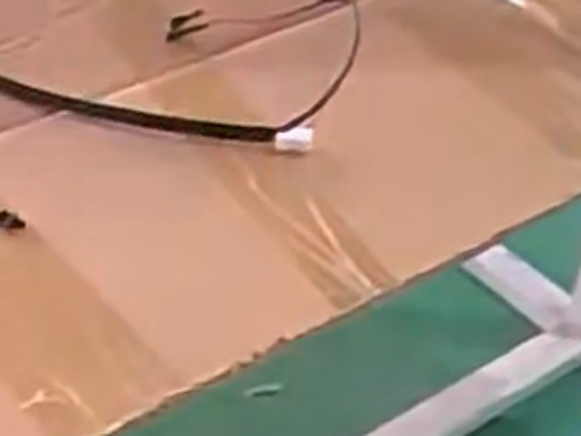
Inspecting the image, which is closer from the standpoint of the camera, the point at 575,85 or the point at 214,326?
the point at 214,326

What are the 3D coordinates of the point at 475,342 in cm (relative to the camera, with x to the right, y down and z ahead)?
(19.4, 13.1, 129.8)

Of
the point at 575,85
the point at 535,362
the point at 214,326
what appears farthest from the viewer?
the point at 535,362

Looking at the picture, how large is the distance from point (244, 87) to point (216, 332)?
193 mm

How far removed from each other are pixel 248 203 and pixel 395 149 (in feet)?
0.34

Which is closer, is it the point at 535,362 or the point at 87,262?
the point at 87,262

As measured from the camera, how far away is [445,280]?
128.1 centimetres

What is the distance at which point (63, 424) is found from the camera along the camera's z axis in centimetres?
48.4

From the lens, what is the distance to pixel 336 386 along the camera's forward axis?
4.217 ft

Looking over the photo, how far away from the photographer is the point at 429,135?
66.3 centimetres

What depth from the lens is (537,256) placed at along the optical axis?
1.41 metres

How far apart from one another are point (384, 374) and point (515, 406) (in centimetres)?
13.7

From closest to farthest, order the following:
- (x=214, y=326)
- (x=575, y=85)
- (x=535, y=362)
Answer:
(x=214, y=326), (x=575, y=85), (x=535, y=362)

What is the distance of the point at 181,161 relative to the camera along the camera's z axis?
61.0 cm

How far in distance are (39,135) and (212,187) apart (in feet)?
0.32

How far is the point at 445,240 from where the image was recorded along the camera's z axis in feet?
1.89

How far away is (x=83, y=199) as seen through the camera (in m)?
0.58

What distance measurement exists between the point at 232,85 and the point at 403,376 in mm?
683

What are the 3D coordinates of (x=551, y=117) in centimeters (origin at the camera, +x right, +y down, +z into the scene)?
(13.7, -5.2, 65.8)

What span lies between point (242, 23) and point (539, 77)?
0.17 meters

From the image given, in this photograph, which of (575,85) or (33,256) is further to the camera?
(575,85)

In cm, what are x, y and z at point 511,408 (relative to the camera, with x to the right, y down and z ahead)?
(22.6, 19.6, 126.2)

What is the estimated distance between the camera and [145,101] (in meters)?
0.65
